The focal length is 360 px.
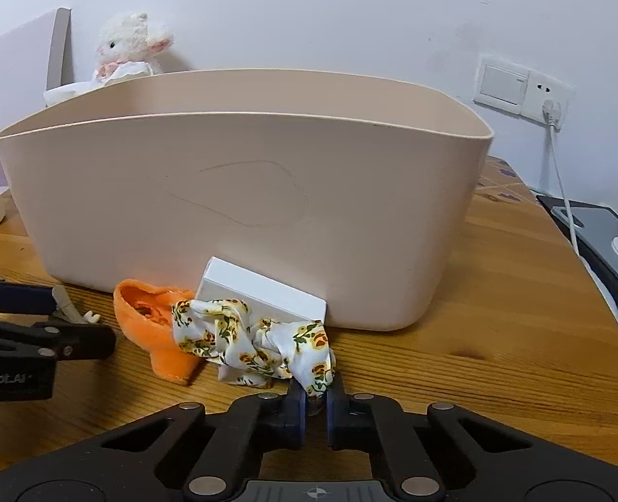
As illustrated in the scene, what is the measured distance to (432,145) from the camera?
0.12m

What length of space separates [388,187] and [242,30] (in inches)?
21.34

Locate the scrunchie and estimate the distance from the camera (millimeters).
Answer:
(246, 340), 121 millimeters

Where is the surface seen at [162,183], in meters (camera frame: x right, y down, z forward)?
(-0.062, -0.030, 0.145)

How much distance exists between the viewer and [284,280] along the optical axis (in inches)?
6.65

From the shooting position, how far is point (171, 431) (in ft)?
0.23

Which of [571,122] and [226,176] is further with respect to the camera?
[571,122]

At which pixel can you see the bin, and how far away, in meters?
[246,191], 0.143 meters

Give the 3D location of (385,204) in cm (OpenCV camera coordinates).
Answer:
(3.0, -1.9, 14.1)

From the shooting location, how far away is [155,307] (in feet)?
0.57

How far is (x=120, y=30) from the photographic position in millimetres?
448

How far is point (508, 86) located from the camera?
48.7cm

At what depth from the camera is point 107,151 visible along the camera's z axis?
0.454ft

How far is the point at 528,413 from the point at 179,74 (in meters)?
0.38

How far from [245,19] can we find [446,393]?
605mm

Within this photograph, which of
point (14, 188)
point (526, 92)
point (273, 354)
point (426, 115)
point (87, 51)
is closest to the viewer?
point (273, 354)

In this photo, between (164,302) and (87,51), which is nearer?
(164,302)

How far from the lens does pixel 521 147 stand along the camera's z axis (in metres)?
0.54

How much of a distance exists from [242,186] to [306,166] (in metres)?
0.03
